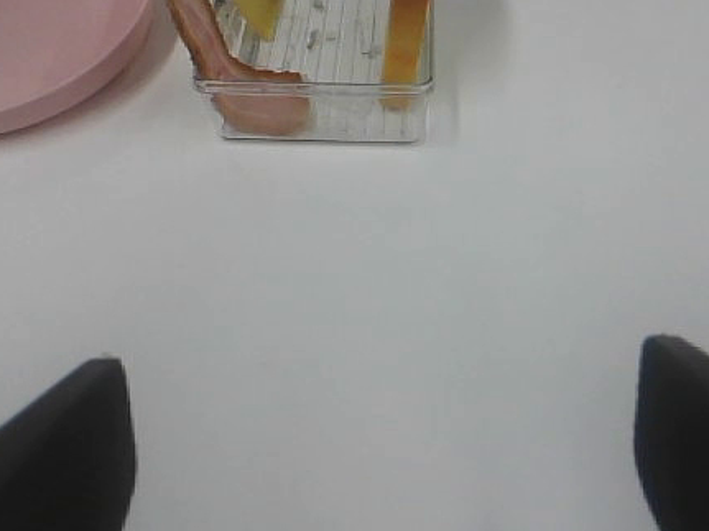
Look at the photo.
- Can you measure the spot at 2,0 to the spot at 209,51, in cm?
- About 19.9 cm.
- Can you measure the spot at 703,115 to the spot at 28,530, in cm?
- About 46.7 cm.
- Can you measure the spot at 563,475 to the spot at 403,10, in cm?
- About 24.3 cm.
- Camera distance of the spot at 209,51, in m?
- Somewhere near 0.441 m.
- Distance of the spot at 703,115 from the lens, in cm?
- Estimated at 47.5 cm.
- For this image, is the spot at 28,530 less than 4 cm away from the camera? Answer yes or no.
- No
